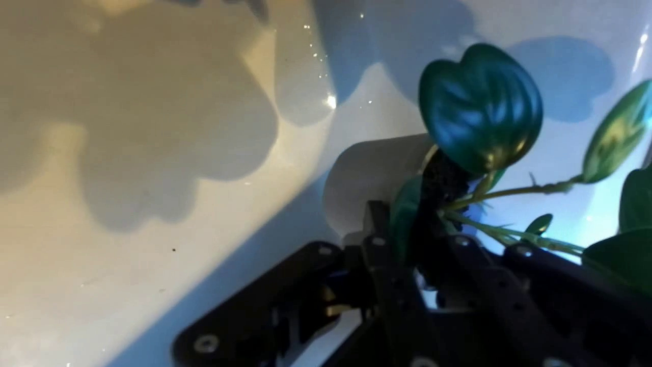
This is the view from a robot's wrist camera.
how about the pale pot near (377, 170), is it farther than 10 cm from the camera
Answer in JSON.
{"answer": true}
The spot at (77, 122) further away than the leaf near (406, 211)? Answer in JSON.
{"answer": true}
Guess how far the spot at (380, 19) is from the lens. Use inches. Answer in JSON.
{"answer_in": 11.1}
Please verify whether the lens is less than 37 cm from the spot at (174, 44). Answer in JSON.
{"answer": true}
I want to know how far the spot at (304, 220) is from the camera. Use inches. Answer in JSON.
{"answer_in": 12.4}
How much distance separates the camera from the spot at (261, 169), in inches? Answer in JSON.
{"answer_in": 10.6}
